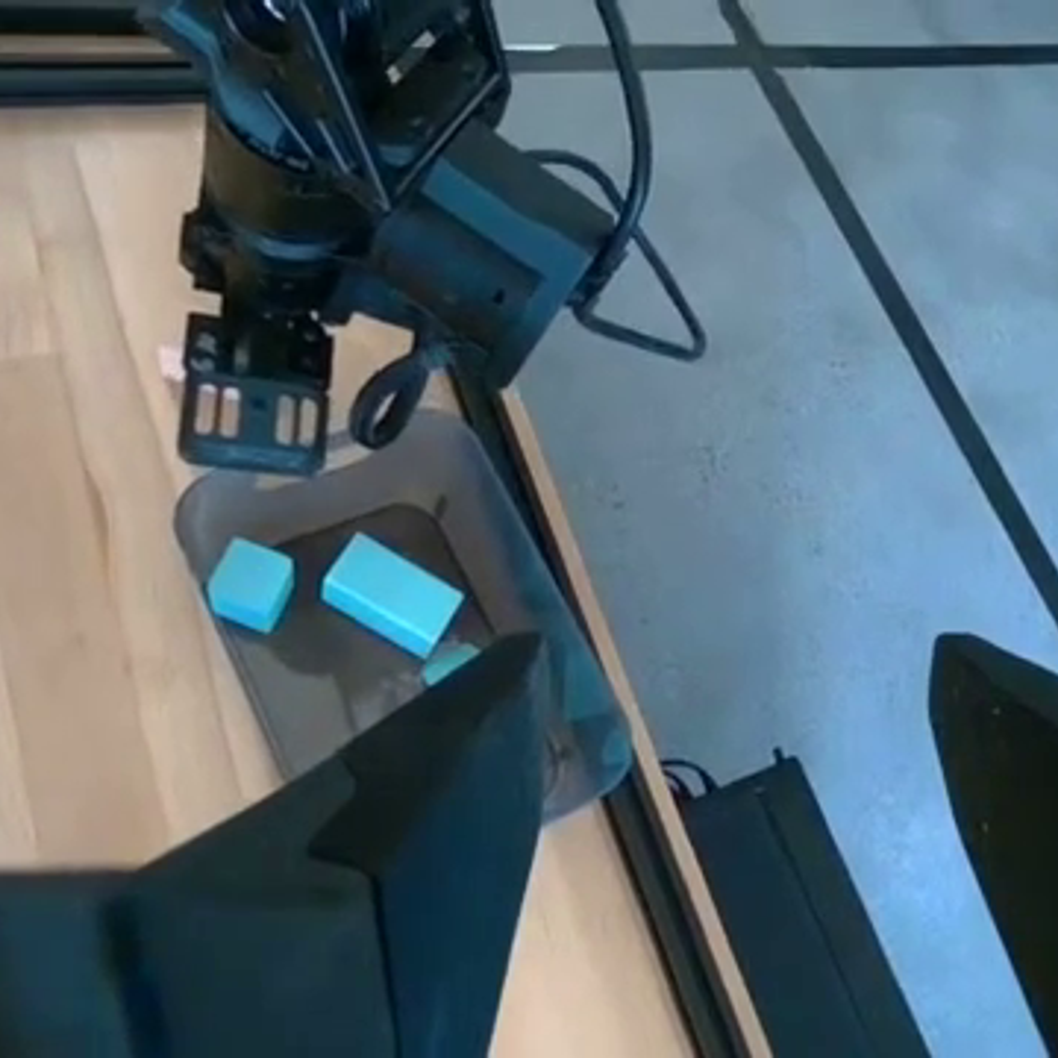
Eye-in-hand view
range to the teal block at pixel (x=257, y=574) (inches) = 17.6
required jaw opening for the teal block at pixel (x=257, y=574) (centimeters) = 3.5
